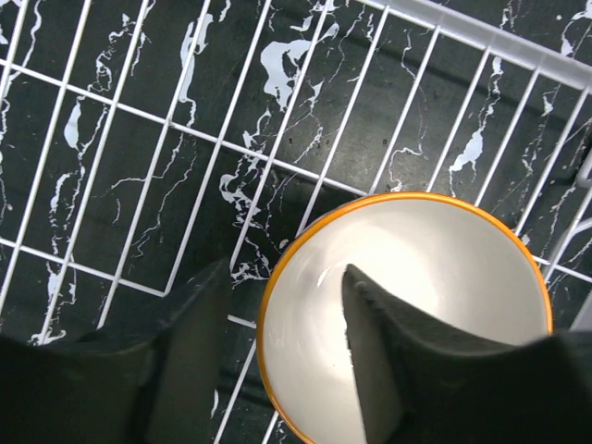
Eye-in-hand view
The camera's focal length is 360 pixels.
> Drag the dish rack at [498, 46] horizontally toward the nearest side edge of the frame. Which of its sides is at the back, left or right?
left
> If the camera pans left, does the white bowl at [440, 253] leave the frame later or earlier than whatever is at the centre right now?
earlier
